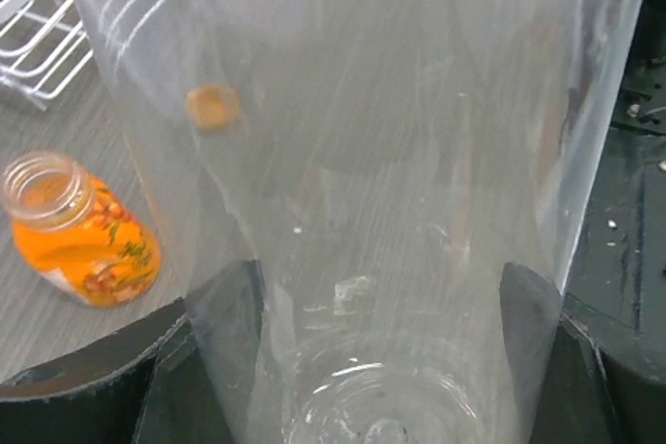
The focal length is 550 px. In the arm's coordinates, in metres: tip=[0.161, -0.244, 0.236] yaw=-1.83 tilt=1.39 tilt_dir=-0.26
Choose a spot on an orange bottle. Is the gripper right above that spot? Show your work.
Orange bottle: at (76, 233)
Where the gripper would land: (368, 407)
Error right in the picture ~ -0.160 m
Error up in the picture ~ 0.071 m
Picture right, in the arm's axes = (cos(yaw), sin(yaw)) = (cos(-1.83), sin(-1.83)) = (-0.256, -0.967)
Picture up, in the arm's axes = (-sin(yaw), cos(yaw)) = (0.967, -0.256)
Move = error right * picture right + error up * picture up = -0.160 * (-0.256, -0.967) + 0.071 * (0.967, -0.256) = (0.110, 0.137) m
Goal = tip + move = (0.161, -0.244) + (0.110, 0.137) = (0.271, -0.107) m
Distance to move = sqrt(0.110**2 + 0.137**2) = 0.176 m
Lined up (within 0.02 m)? 0.176 >= 0.02, so no
